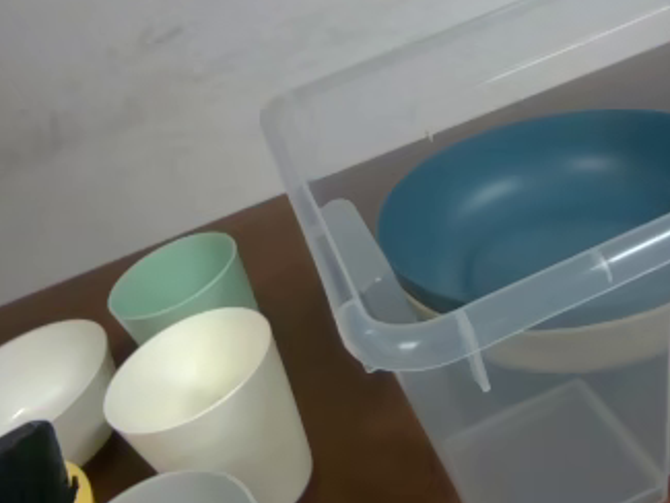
Looking through the camera, the cream bowl at <42, 380> is about 441 millimeters away.
For the fingertips to be even with the blue bowl at <549, 184>, the arm must advance 324 millimeters.
From the end effector fingertips to the green cup at <174, 279> it is 332 millimeters.
Taken left-right from the claw, the cream bowl at <42, 380> is located 233 millimeters left.
The blue bowl at <549, 184> lies to the gripper's right.
